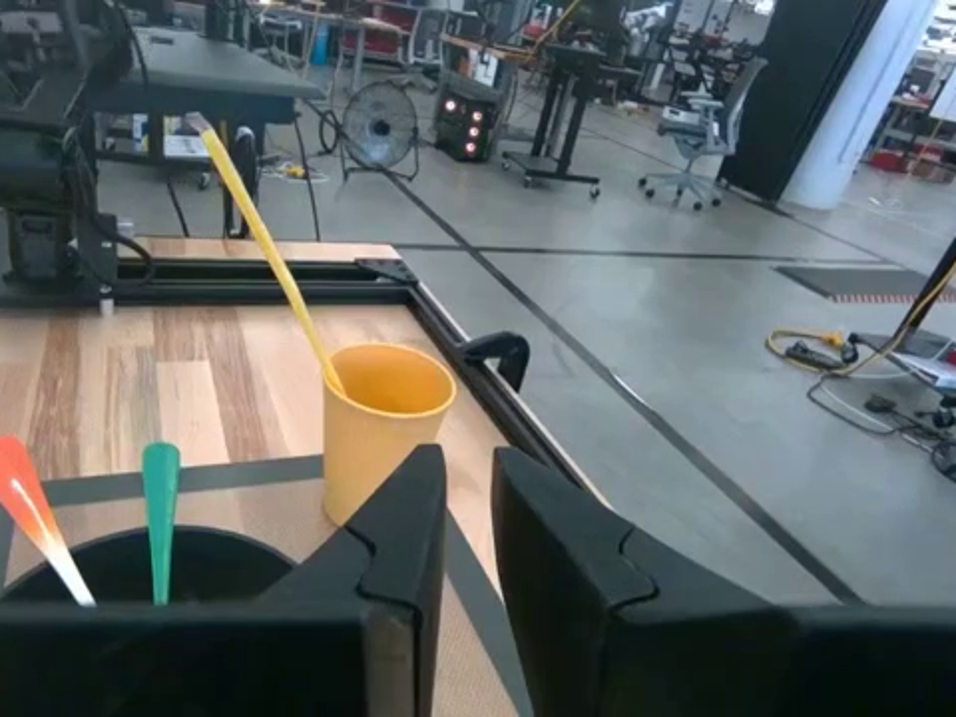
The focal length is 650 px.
How should the TCP move vertically in its camera image, up or down, to point straight at the orange-handled utensil at (20, 496)?
down

How should the TCP move vertically in its camera image, up or down, to point straight at the green-handled utensil at (160, 506)?
down

By how much, and which way, is the orange-handled utensil at (20, 496) off to the side of the gripper? (in cm) A rough figure will do.
left 17 cm

How far should you strafe to line up with the yellow cup at (389, 431)? (in cm) A rough figure will do.
left 2 cm

Give the sideways, vertical and forward/back distances from the fingertips to the long yellow utensil at (267, 238). (in cm) A rough figure will do.
left 8 cm; up 0 cm; forward 22 cm

How much further along its pointing direction must the tool tip go to reach the level of the green-handled utensil at (160, 506)? (in cm) A rough figure will do.
16 cm

Tell me whether the green-handled utensil at (160, 506) is left or right of the end effector.
left

